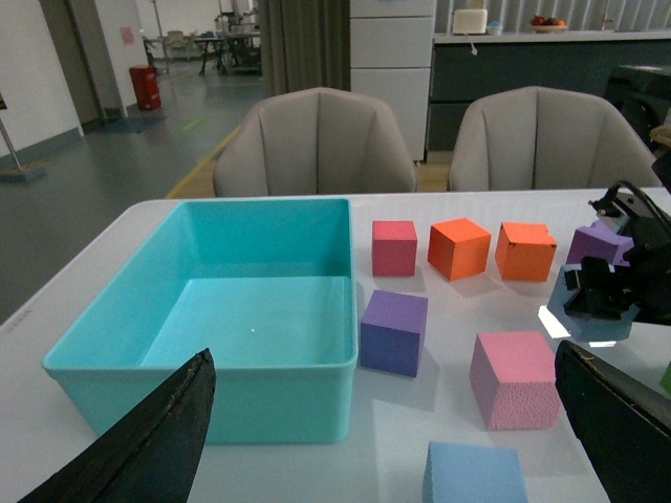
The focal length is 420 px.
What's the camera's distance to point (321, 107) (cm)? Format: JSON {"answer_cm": 103.5}
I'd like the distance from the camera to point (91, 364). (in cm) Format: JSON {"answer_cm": 36.2}
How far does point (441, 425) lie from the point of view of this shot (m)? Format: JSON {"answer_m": 0.375}
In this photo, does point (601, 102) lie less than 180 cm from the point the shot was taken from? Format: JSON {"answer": true}
